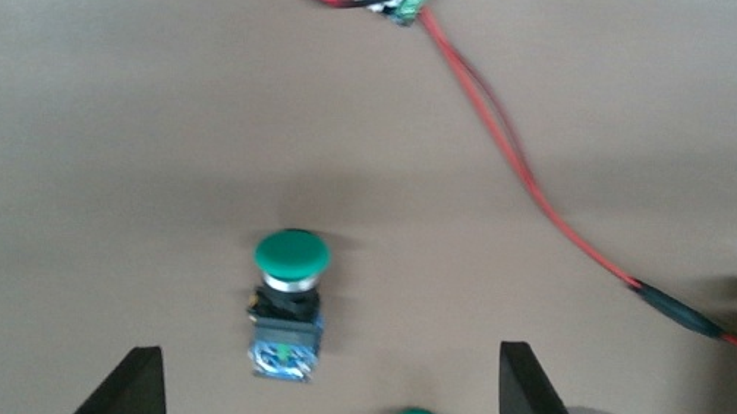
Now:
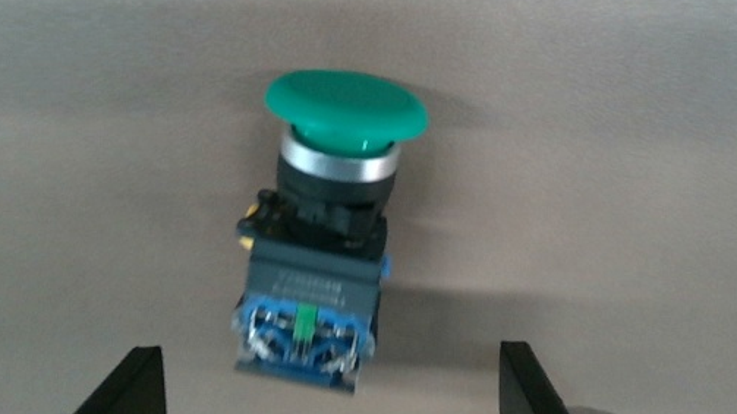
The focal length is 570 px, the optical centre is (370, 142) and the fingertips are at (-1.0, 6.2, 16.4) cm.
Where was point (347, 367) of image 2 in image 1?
[307, 371]
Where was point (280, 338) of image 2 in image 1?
[272, 360]
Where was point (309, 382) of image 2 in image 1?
[289, 379]
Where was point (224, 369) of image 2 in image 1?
[247, 375]
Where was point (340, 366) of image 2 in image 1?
[303, 370]
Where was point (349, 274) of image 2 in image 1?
[300, 329]
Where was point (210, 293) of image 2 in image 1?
[235, 338]
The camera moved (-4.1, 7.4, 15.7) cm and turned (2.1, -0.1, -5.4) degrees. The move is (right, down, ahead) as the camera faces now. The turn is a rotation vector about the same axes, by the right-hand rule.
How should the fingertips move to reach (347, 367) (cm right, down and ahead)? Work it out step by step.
In image 1: (307, 371)
Lens distortion: small
With the camera's turn undone = (307, 371) rotated by (-2.1, 0.1, 5.4) degrees = (284, 388)
Parallax in x = 284 − 347 = -63 px
Pixels from centre = 284 − 370 = -86 px
Depth = (focal length × move right − pixels from centre × move ahead) / parallax = (570 × (-4.1) − (-86) × 15.7) / (-63) = (-2337 − (-1350.2)) / (-63) = -986.8 / (-63) = 15.7 cm
Right of the camera = (x − centre x) × depth / focal length = (347 − 370) × 15.7 / 570 = -0.6 cm
Down from the camera = (y − centre y) × depth / focal length = (367 − 142) × 15.7 / 570 = 6.2 cm
From the fingertips = (right, down, depth) − fingertips = (-0.6, 6.2, 15.7) − (-1.0, 6.2, 16.4) = (0.4, 0.0, -0.7) cm
Between the fingers? yes
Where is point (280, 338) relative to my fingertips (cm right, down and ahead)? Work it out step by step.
In image 1: (272, 360)
Lens distortion: small, but there's too little parallax to triangulate reliably
Estimated depth ≈ 14.6 cm
Right of the camera = (x − centre x) × depth / focal length = (280 − 370) × 14.6 / 570 = -2.3 cm
Down from the camera = (y − centre y) × depth / focal length = (338 − 142) × 14.6 / 570 = 5.0 cm
From the fingertips = (right, down, depth) − fingertips = (-2.3, 5.0, 14.6) − (-1.0, 6.2, 16.4) = (-1.3, -1.2, -1.8) cm
Between the fingers? maybe
